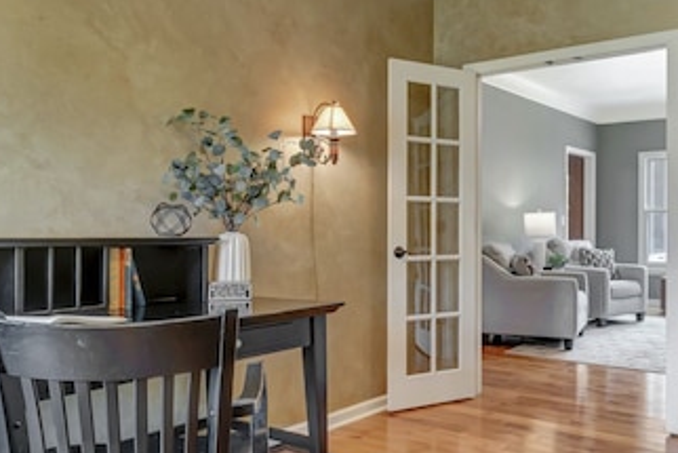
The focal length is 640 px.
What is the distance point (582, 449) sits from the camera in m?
2.83

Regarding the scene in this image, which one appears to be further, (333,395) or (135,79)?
(333,395)

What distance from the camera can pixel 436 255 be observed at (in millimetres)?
3791

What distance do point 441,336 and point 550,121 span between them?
462 centimetres

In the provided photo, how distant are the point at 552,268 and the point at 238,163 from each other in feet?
14.7

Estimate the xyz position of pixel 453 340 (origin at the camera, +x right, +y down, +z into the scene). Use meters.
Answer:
(0.72, 0.70, 3.85)

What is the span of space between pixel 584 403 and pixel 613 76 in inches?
165

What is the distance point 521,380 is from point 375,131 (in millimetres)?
2007

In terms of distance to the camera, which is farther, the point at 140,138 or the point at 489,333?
the point at 489,333

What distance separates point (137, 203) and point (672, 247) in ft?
8.01

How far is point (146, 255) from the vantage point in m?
2.47

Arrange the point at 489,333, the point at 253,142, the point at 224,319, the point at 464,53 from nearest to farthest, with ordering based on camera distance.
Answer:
the point at 224,319 → the point at 253,142 → the point at 464,53 → the point at 489,333

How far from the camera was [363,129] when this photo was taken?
11.7ft

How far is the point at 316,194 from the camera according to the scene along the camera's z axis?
3.31 meters

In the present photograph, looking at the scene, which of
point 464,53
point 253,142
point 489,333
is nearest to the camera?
point 253,142

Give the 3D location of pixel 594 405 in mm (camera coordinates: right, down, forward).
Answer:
(1513, 1058, 3547)

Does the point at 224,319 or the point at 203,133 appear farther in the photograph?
the point at 203,133

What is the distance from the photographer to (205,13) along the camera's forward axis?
2.84 meters

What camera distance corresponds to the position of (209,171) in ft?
8.58

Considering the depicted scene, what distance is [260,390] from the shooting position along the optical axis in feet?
5.85

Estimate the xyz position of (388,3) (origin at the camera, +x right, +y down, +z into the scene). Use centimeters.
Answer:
(31, -128, 372)

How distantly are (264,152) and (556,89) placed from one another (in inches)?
208

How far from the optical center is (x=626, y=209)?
330 inches
